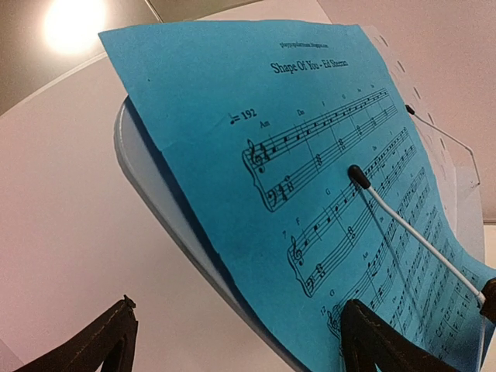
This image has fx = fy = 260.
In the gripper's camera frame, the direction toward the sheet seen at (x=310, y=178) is up.
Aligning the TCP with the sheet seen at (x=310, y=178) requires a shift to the right.
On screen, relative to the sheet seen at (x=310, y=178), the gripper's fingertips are lower.
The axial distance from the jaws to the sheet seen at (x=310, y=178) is 3 cm.
